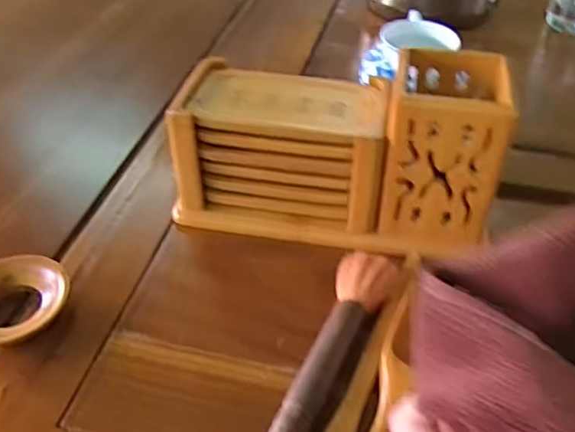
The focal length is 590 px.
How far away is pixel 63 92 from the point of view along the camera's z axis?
524 millimetres

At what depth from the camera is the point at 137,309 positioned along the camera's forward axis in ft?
1.075

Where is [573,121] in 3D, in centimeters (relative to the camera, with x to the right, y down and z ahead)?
(31.1, -10.3, 62.3)

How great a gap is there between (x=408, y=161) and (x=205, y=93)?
124 mm

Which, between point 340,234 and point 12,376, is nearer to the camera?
point 12,376

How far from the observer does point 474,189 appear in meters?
0.321

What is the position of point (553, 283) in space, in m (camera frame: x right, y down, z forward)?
(0.082, 0.021, 0.177)

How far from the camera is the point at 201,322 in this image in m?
0.319

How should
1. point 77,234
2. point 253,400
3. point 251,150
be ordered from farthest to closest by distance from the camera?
point 77,234
point 251,150
point 253,400

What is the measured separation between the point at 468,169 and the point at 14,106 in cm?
37.7

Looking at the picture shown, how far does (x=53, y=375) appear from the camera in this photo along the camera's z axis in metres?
0.295

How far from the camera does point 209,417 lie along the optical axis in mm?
280

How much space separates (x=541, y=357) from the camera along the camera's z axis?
0.165m

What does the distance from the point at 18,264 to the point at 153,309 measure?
77 millimetres

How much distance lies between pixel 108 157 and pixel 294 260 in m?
0.215

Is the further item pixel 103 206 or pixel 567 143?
pixel 567 143

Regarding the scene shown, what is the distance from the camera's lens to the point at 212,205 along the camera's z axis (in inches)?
14.68

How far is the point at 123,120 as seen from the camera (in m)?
0.522

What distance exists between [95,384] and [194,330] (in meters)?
0.055

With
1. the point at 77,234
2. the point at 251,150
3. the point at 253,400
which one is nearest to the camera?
the point at 253,400

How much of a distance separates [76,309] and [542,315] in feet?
0.801

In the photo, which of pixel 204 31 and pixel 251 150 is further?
pixel 204 31

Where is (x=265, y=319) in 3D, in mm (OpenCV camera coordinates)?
(-12, 56, 319)
